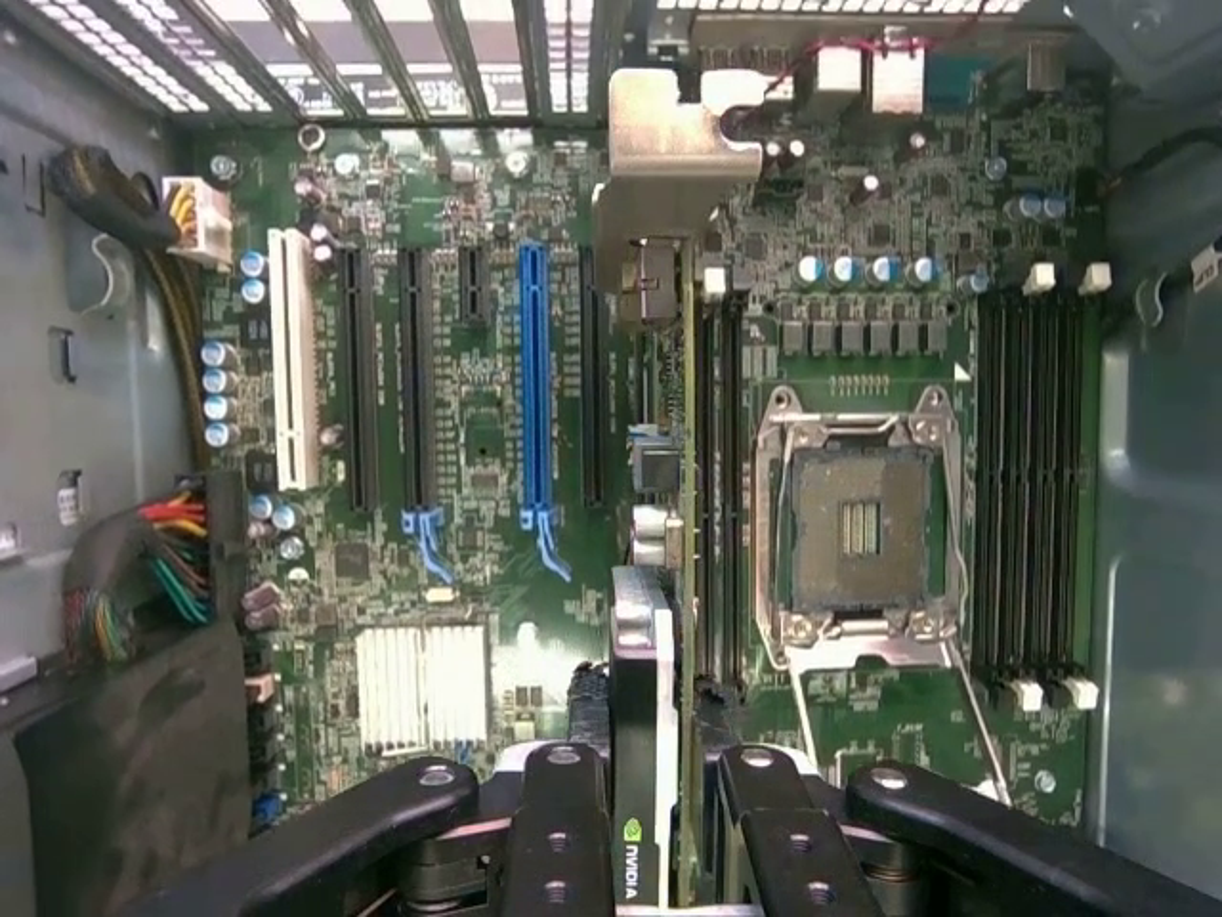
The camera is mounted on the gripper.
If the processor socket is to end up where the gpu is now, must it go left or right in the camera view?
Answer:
left
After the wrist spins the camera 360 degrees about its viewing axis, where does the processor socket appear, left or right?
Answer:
right
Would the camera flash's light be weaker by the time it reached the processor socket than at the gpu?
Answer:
yes
